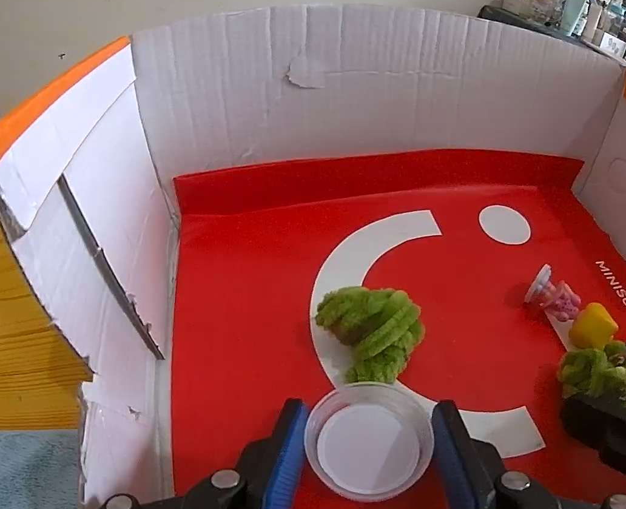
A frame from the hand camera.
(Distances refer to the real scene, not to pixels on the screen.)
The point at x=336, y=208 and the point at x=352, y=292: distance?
8.1 cm
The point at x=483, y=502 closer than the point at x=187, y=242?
yes
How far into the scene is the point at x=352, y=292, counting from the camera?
13.2 cm
